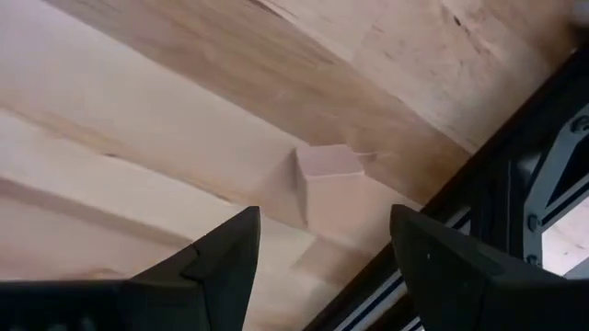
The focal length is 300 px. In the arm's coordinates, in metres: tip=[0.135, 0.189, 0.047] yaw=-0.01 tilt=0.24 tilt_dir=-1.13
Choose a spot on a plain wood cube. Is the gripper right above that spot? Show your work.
Plain wood cube: at (329, 179)
Where the gripper would land: (308, 140)
Offset right in the image ≈ 0.007 m
Offset up in the image ≈ -0.009 m
Image right, in the arm's axes = (cos(yaw), sin(yaw)) = (cos(-0.01), sin(-0.01)) = (1.000, -0.010)
Image up, in the arm's axes = (-sin(yaw), cos(yaw)) = (0.010, 1.000)
Move = offset right × image right + offset up × image up = 0.007 × (1.000, -0.010) + (-0.009) × (0.010, 1.000) = (0.007, -0.009) m
New position = tip + move = (0.135, 0.189) + (0.007, -0.009) = (0.142, 0.180) m
Length of the move = √(0.007² + (-0.009)²) = 0.011 m
Lined up (within 0.02 m)? 0.011 < 0.02, so yes
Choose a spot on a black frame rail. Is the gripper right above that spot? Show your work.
Black frame rail: at (515, 211)
Where the gripper would land: (308, 140)
Offset right in the image ≈ 0.099 m
Offset up in the image ≈ -0.024 m
Image right, in the arm's axes = (cos(yaw), sin(yaw)) = (cos(-0.01), sin(-0.01)) = (1.000, -0.010)
Image up, in the arm's axes = (-sin(yaw), cos(yaw)) = (0.010, 1.000)
Move = offset right × image right + offset up × image up = 0.099 × (1.000, -0.010) + (-0.024) × (0.010, 1.000) = (0.099, -0.025) m
New position = tip + move = (0.135, 0.189) + (0.099, -0.025) = (0.234, 0.164) m
Length of the move = √(0.099² + (-0.025)²) = 0.102 m
Lined up (within 0.02 m)? 0.102 ≥ 0.02, so no
